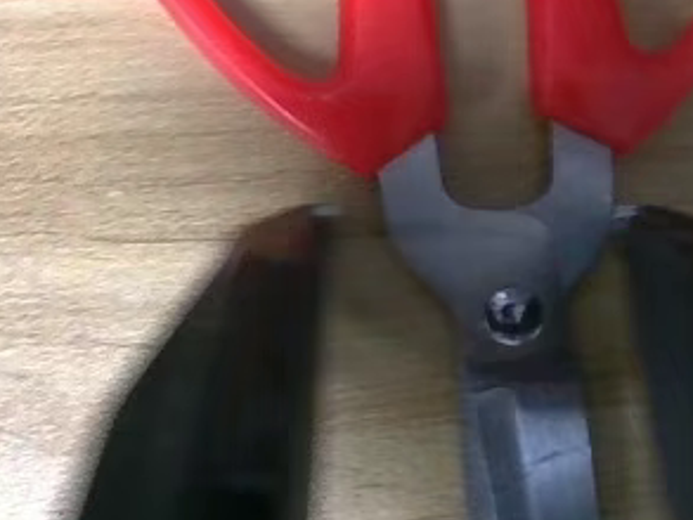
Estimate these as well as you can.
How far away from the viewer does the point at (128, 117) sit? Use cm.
It's roughly 11.3 cm from the lens.
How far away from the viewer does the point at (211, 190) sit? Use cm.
It's roughly 11.2 cm from the lens.
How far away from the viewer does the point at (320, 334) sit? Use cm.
It's roughly 10.0 cm from the lens.
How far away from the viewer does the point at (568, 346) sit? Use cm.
It's roughly 10.5 cm from the lens.
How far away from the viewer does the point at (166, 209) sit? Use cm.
It's roughly 11.2 cm from the lens.
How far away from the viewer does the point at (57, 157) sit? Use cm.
It's roughly 11.3 cm from the lens.
